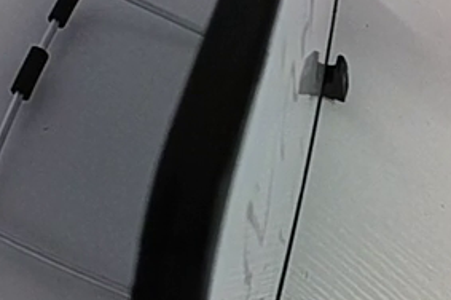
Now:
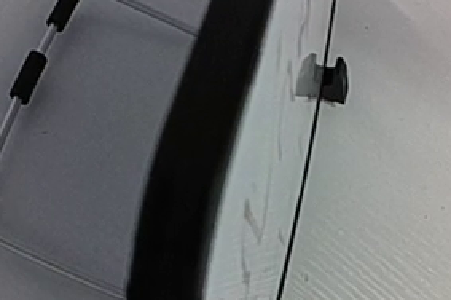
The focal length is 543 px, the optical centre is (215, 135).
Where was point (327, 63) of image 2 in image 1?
[328, 60]
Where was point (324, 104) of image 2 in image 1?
[325, 102]
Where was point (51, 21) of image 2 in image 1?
[53, 17]
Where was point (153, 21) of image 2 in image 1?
[154, 19]
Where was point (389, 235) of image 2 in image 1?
[389, 232]
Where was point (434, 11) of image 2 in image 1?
[434, 10]
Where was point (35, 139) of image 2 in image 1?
[37, 136]
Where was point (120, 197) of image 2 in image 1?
[121, 193]
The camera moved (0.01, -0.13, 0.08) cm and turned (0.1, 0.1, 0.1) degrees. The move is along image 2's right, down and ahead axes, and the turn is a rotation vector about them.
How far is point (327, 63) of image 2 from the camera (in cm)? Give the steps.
Same point in image 1: (328, 60)
Lens distortion: small
Without the rotation = (328, 60) rotated by (-0.1, -0.1, -0.1) degrees = (327, 61)
Shift in y = 61 - 63 = -2 px, too small to triangulate
Depth by eye ~ 33.8 cm
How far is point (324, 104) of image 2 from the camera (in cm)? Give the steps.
Same point in image 1: (325, 102)
Lens distortion: small
Without the rotation = (325, 102) rotated by (-0.1, -0.1, -0.1) degrees = (324, 103)
Shift in y = 103 - 104 = -1 px, too small to triangulate
Depth by eye ~ 32.3 cm
